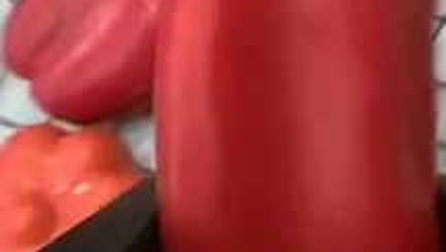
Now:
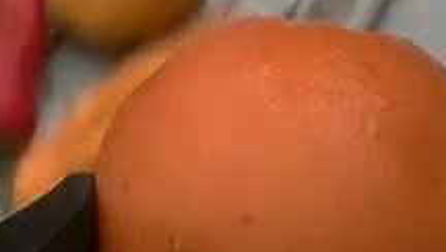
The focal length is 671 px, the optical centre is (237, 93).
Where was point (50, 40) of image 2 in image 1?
hidden
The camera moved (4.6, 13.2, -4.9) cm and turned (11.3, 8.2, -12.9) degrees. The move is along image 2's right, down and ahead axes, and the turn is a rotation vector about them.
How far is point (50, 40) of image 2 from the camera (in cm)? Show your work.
Match in image 1: hidden, so can't triangulate
Depth by eye ≈ 29.4 cm
